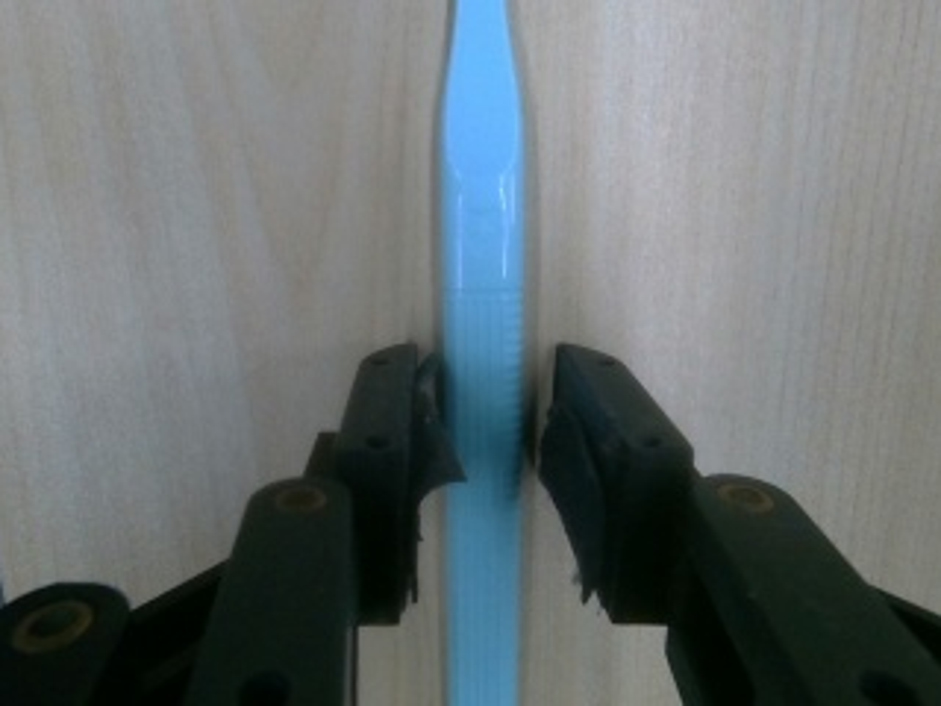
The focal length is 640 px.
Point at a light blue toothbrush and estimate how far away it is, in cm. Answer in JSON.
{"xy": [483, 136], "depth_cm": 8.4}
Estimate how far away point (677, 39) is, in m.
0.10
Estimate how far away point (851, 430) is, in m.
0.11
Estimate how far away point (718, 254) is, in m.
0.10
